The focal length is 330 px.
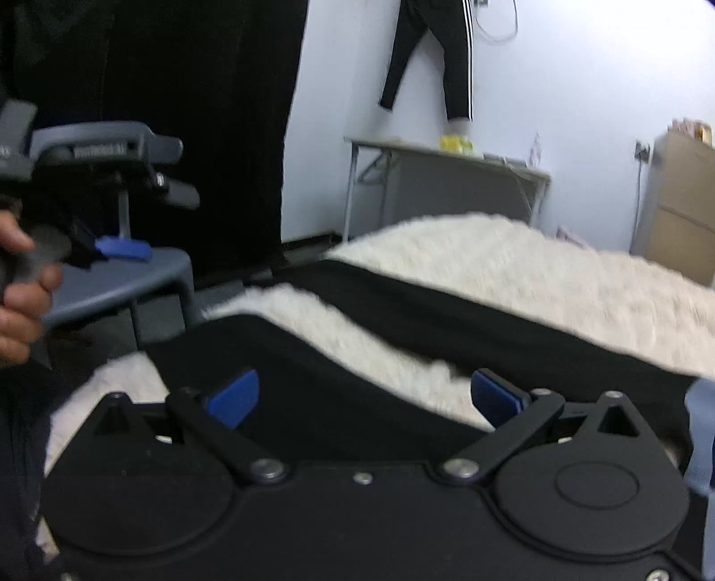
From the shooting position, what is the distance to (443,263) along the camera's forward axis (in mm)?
492

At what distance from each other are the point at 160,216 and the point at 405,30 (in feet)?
5.255

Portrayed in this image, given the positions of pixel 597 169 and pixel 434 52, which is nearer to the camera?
pixel 597 169

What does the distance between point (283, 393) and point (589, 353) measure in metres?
0.284

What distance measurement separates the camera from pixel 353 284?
1.184 ft

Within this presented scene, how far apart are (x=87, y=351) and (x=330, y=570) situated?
136.7 cm

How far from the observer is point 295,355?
0.812 feet

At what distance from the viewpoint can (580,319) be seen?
0.370 m

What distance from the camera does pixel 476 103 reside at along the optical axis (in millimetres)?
1470

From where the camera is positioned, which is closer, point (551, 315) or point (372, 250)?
point (551, 315)

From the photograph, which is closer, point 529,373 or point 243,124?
point 529,373

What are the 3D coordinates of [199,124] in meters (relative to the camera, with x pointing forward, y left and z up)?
(1.143, 0.700, 0.729)

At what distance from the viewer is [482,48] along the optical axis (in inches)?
52.59

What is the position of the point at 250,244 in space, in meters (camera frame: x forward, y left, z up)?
(1.618, 0.584, 0.269)

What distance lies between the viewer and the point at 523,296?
411 mm

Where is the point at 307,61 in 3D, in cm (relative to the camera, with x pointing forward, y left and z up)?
(153.7, 33.0, 134.6)

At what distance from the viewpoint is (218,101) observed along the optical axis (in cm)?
115.6

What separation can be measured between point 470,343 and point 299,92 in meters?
1.839

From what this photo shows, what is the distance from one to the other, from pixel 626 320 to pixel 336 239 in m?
2.017

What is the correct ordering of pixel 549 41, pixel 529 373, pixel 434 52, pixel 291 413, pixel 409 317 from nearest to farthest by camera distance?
pixel 291 413
pixel 529 373
pixel 409 317
pixel 549 41
pixel 434 52

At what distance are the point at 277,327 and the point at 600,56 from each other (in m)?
1.898

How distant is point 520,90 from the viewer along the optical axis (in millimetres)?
1320

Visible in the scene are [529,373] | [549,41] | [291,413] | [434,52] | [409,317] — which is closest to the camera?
[291,413]
